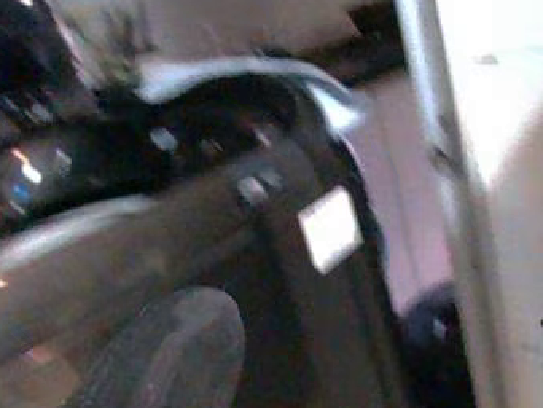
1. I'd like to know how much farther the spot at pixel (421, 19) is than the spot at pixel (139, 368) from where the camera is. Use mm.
415 millimetres
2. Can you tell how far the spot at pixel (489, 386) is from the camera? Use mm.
588 millimetres
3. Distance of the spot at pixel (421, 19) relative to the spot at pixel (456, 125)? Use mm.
84 millimetres
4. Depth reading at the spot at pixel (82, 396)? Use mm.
72 millimetres
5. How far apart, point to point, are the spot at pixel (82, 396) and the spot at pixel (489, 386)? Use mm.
585 millimetres
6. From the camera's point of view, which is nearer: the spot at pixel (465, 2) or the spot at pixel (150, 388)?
The spot at pixel (150, 388)
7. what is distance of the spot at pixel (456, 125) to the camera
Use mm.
501 millimetres
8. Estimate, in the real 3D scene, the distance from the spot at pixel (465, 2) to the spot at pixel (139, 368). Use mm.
450 millimetres
